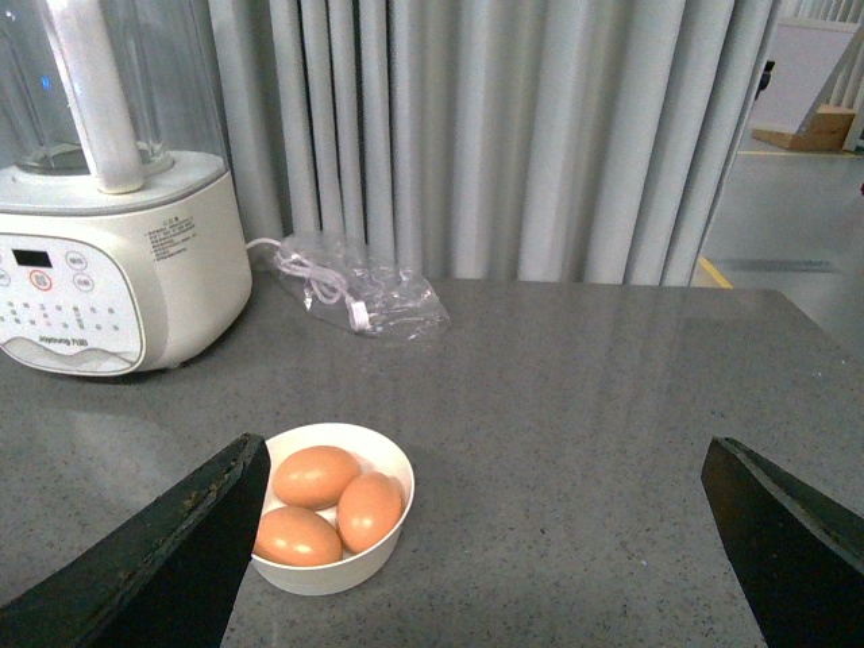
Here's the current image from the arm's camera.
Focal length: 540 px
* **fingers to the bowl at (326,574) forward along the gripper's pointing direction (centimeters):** 11.5
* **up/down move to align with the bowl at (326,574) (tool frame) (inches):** down by 7.8
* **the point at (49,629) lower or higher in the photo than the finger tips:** lower
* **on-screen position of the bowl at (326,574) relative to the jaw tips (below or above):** below
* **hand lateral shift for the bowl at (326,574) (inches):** left by 2.7
